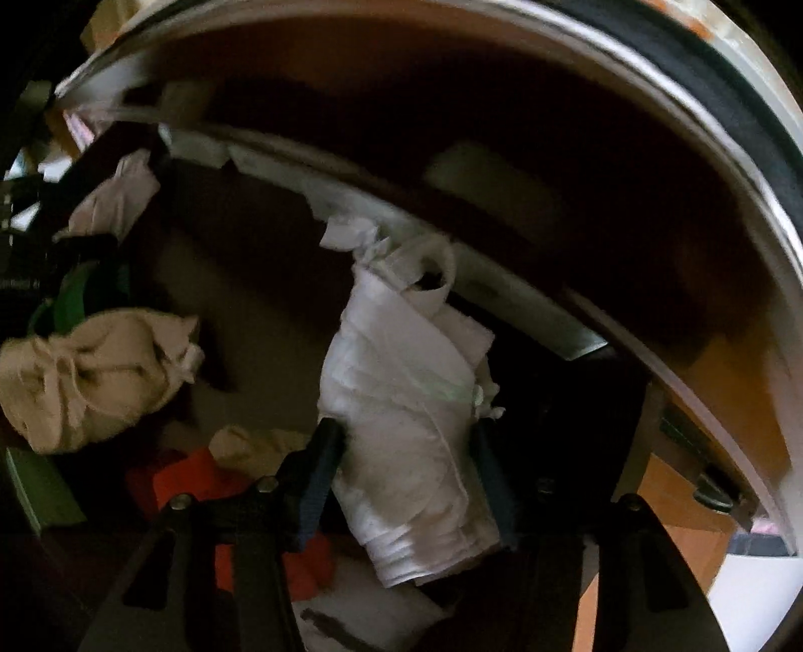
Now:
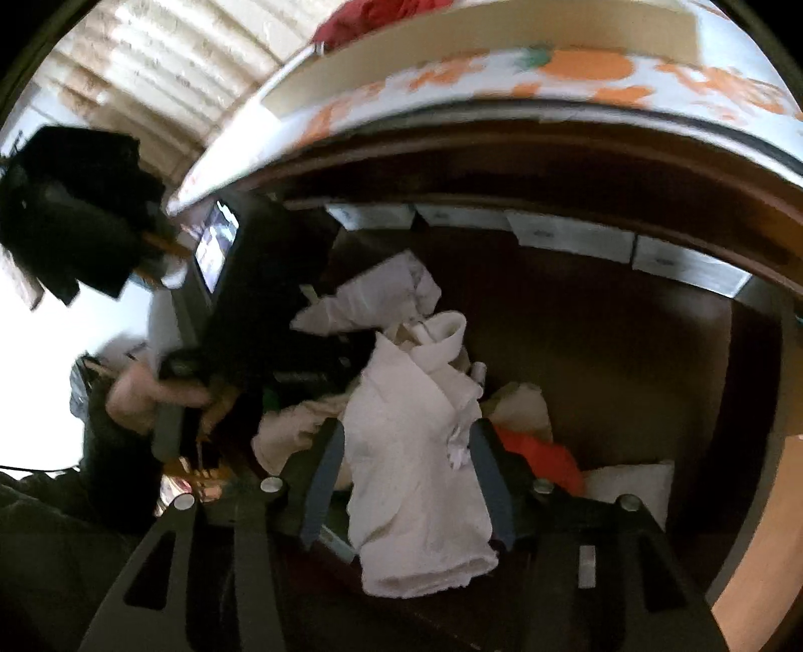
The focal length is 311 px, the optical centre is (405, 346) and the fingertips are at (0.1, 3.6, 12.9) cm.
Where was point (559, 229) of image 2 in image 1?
[355, 206]
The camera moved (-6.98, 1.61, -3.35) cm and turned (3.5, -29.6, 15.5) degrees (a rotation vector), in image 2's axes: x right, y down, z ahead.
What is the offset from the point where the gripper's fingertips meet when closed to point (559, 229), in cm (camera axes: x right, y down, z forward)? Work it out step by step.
In image 1: (355, 206)
Lens distortion: too large to triangulate
Estimated depth ≈ 18.3 cm
Right of the camera ≈ 10.5 cm
Down from the camera ≈ -8.0 cm
From the fingertips = (right, down, depth) - fingertips = (10.5, -8.0, 18.3) - (0.1, 3.6, 12.9) = (10.4, -11.6, 5.4) cm
Would closing now pinch that exact spot? no
